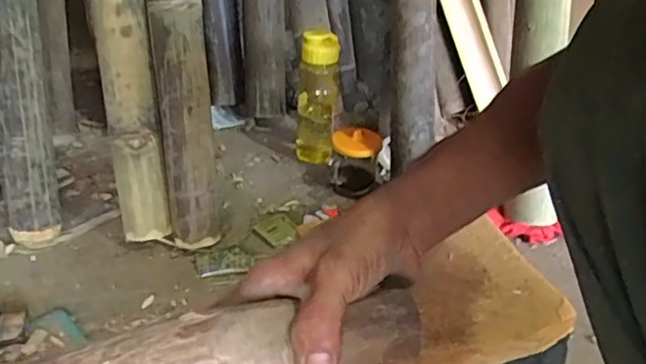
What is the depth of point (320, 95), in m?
0.995
